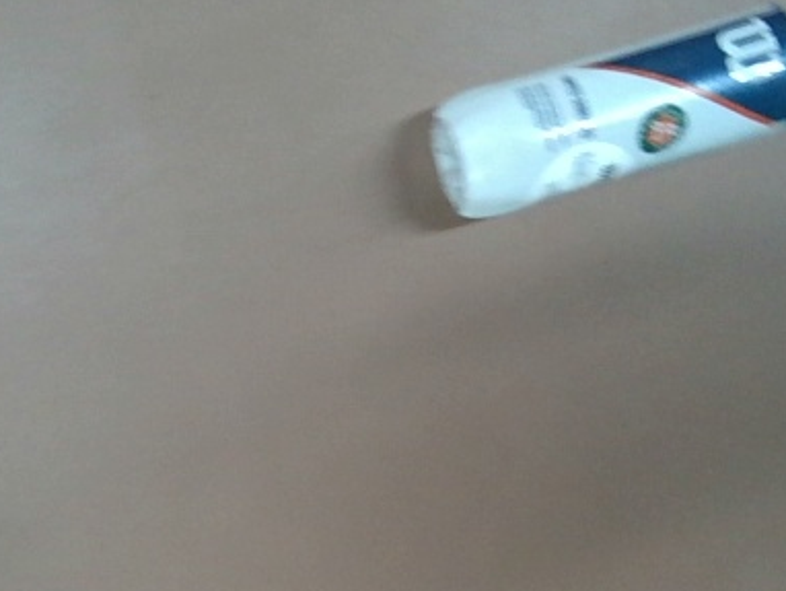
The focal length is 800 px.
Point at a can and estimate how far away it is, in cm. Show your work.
Location: (523, 141)
Edges: (610, 54), (642, 169)
Size in pixels = sqrt((642 - 610)^2 + (169 - 54)^2) = 119 px
Actual size: about 6.8 cm
Depth = focal length * actual size / size in pixels = 800 * 6.8 / 119 = 45.7 cm
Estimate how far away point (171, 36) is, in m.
0.48
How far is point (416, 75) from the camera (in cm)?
50.3
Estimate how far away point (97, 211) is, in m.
0.50
